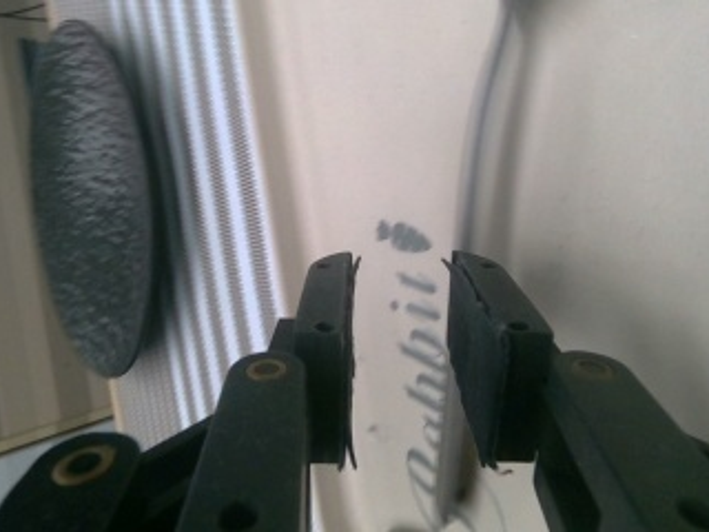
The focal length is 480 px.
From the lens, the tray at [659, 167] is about 3.7 inches away.
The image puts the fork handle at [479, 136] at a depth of 4.8 inches.
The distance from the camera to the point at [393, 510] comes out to 6.3 inches.
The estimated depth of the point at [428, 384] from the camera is 5.6 inches.
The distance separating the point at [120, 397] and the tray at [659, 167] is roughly 14.4 inches.
